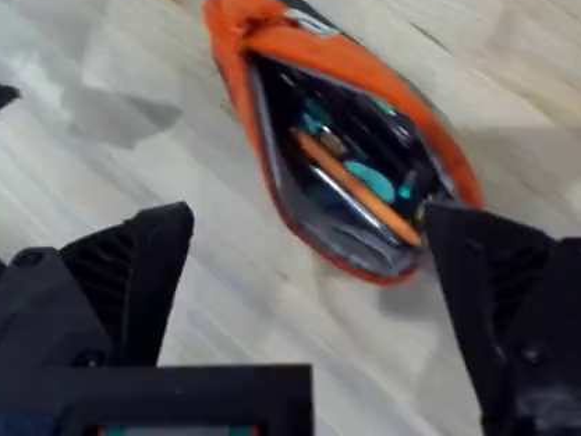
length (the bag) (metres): 0.20
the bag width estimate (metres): 0.10
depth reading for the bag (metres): 0.34
